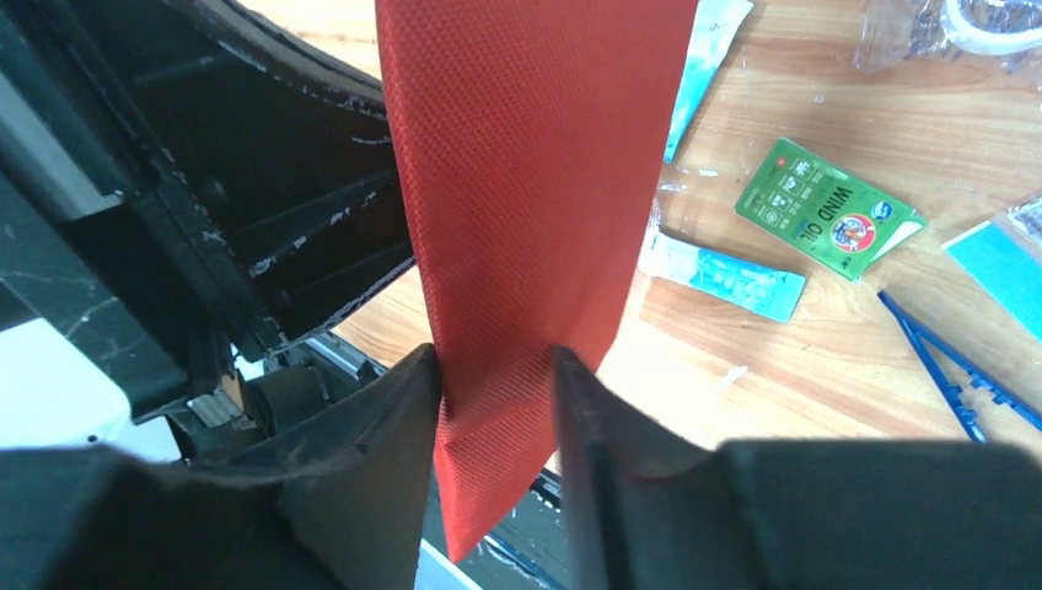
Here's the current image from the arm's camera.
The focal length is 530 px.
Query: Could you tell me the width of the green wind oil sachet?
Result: 3.5cm
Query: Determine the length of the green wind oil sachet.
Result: About 5.6cm.
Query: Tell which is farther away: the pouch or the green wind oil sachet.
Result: Farther: the green wind oil sachet
